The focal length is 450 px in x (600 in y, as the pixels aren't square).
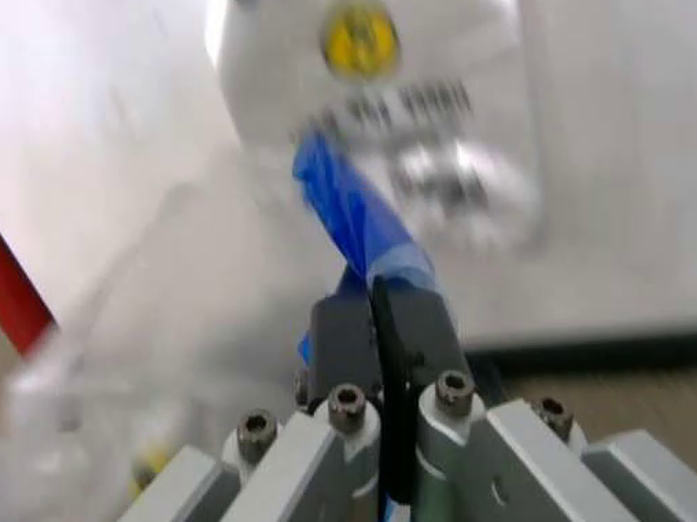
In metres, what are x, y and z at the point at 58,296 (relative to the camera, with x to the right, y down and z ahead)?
(-0.569, 0.052, 0.834)

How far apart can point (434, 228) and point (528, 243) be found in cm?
9.6

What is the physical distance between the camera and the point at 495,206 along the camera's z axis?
41.0 centimetres

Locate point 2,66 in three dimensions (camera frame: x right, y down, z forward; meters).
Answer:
(-0.501, -0.212, 0.614)

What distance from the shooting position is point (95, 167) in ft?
2.132

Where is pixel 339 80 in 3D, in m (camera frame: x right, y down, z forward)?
(-0.010, -0.143, 0.473)

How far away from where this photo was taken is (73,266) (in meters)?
0.776

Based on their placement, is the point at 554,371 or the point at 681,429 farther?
the point at 554,371

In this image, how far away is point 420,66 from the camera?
403mm

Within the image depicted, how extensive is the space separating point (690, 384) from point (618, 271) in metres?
0.127

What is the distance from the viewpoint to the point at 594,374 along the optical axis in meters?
0.538

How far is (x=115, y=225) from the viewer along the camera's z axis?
69.3 cm

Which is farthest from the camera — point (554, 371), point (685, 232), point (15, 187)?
point (15, 187)

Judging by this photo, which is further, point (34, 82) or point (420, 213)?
point (34, 82)

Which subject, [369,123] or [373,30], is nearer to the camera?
[373,30]

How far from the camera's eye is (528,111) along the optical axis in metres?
0.353

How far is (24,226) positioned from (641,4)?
0.918 m

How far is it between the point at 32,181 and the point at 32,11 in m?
0.237

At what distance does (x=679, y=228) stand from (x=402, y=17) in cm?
30.8

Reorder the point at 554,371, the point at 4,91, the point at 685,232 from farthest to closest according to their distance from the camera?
the point at 4,91, the point at 554,371, the point at 685,232

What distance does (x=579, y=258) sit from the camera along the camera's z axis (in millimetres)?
487

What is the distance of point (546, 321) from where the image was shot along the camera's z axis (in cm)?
53.3

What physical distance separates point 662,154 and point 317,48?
330 millimetres
